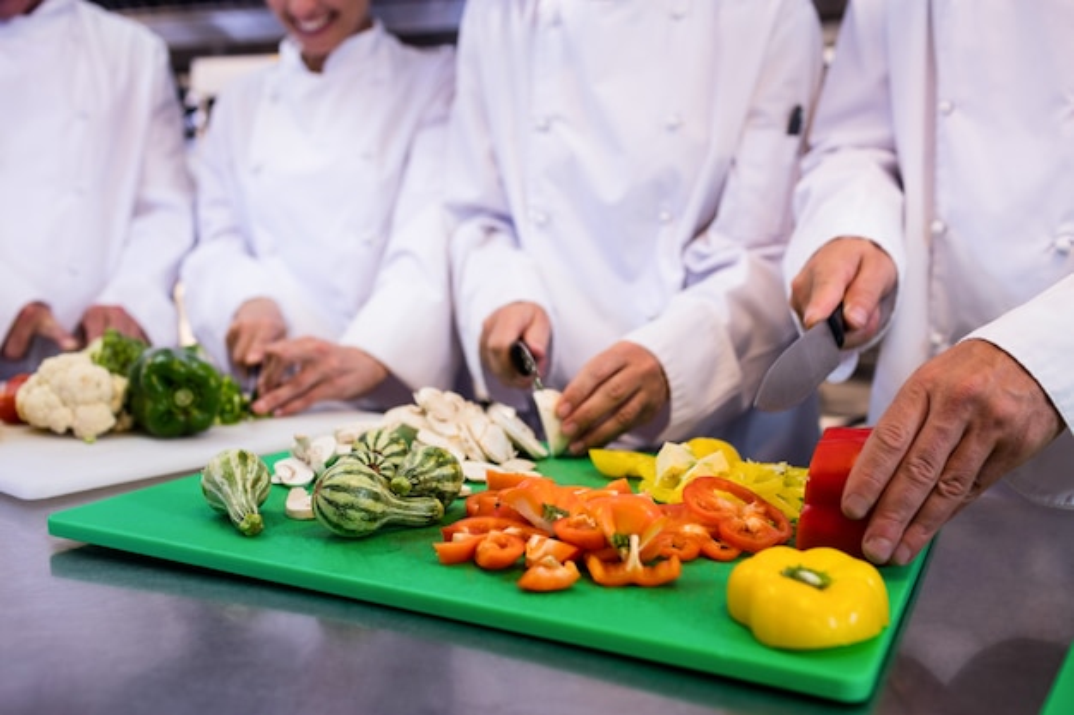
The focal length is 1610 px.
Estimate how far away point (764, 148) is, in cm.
148.5
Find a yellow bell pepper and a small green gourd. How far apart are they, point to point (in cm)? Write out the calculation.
Yellow bell pepper: at (808, 597), depth: about 85.5 cm
Small green gourd: at (366, 503), depth: about 100.6 cm
Difference in the image plane: about 25.3 cm
Depth difference = 100.6 - 85.5 = 15.1 cm
Straight-line distance = sqrt(difference in the image plane^2 + depth difference^2) = sqrt(25.3^2 + 15.1^2) = 29.5 cm
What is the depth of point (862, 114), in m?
1.44
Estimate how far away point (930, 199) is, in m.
1.36
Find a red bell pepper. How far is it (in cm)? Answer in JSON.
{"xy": [829, 492], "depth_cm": 98.4}
